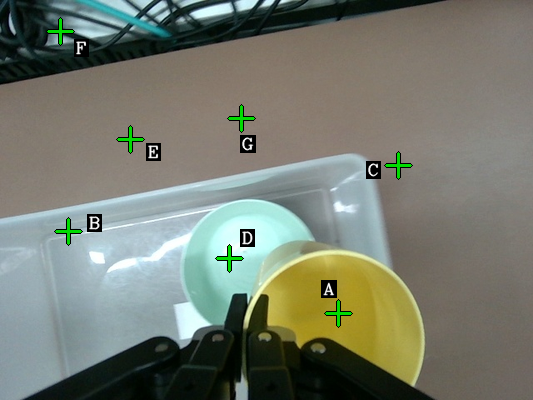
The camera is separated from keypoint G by 13 inches.
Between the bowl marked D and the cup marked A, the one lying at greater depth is the bowl.
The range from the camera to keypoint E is 13 inches.
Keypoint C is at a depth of 13 inches.
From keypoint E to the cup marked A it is 10 inches.
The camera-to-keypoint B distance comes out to 13 inches.
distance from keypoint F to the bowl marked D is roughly 12 inches
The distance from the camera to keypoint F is 13 inches.
